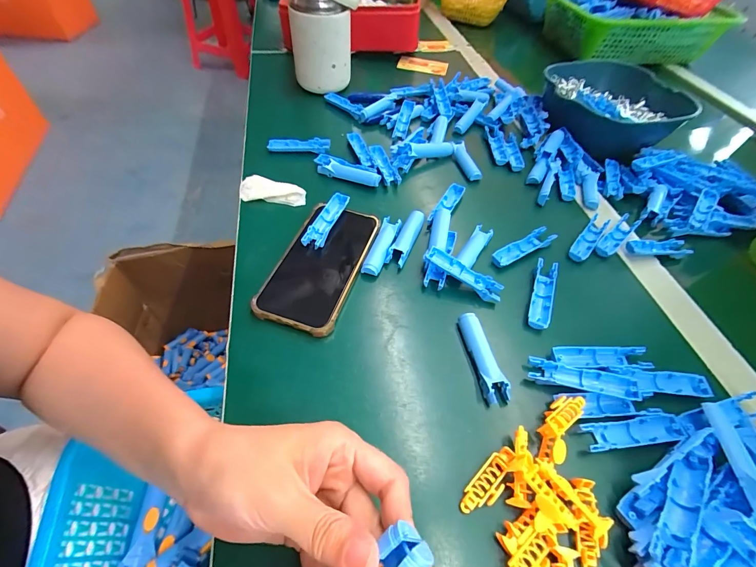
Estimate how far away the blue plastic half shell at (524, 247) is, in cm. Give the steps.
Edges: (495, 265), (556, 234)
Real span ≈ 7.2 cm
Apparent span = √((556 - 495)² + (265 - 234)²) = 68 px
Focal length ≈ 350 px
Distance from the camera = focal length · real span / apparent span = 350 · 7.2 / 68 = 37.1 cm
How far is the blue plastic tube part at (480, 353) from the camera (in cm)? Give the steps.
Edges: (471, 312), (504, 404)
Real span ≈ 8.0 cm
Apparent span = √((504 - 471)² + (404 - 312)²) = 98 px
Distance from the camera = focal length · real span / apparent span = 350 · 8.0 / 98 = 28.6 cm
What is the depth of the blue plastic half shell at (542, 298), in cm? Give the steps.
Edges: (543, 259), (532, 328)
Real span ≈ 6.6 cm
Apparent span = √((543 - 532)² + (328 - 259)²) = 70 px
Distance from the camera = focal length · real span / apparent span = 350 · 6.6 / 70 = 33.0 cm
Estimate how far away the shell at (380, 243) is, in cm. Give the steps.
Edges: (400, 219), (373, 276)
Real span ≈ 6.4 cm
Apparent span = √((400 - 373)² + (276 - 219)²) = 63 px
Distance from the camera = focal length · real span / apparent span = 350 · 6.4 / 63 = 35.6 cm
